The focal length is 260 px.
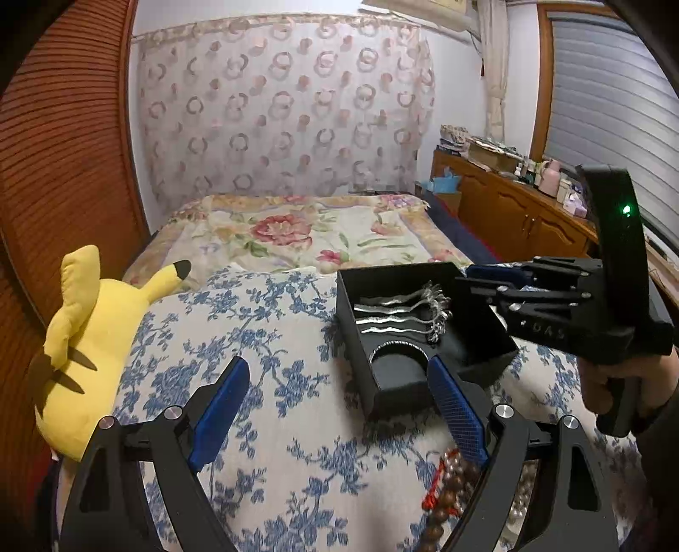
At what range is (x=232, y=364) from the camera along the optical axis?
102 millimetres

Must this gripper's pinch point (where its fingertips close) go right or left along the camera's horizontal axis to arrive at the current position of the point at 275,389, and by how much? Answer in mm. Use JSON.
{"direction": "left", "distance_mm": 53}

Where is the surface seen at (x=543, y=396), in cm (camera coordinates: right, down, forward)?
(21.1, 11.1, 19.1)

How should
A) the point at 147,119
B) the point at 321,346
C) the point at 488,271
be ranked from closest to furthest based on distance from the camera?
the point at 488,271, the point at 321,346, the point at 147,119

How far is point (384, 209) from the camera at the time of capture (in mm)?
1255

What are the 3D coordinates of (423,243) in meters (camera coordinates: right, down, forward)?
(0.338, -0.181, 1.005)

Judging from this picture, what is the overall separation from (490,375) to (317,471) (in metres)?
0.15

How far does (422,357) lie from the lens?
226 millimetres

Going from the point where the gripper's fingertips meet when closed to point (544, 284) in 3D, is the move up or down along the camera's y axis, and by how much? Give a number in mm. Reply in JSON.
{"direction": "up", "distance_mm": 39}

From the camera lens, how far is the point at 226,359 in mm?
224

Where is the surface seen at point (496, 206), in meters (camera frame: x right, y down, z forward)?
(1.031, -0.544, 1.431)

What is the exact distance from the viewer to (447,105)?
1.70 meters

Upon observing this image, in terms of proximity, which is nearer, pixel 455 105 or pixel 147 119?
pixel 147 119

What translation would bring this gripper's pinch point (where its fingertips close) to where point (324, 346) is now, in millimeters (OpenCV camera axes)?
(-13, 20, 113)

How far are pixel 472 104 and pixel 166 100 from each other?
8.249 ft

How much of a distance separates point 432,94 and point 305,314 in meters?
2.25

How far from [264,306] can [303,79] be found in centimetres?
190.6

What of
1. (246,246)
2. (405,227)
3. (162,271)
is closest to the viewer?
(162,271)

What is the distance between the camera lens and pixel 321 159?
1845mm

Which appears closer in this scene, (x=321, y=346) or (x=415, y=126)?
(x=321, y=346)

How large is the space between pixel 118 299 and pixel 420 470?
0.56 metres

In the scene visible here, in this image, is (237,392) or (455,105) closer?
(237,392)

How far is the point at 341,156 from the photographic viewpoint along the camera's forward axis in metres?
1.86

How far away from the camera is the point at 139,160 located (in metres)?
1.38

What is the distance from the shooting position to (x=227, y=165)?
1683 millimetres

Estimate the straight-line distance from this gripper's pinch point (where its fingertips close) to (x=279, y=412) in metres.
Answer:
0.10

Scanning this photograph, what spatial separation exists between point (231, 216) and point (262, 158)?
2.933 feet
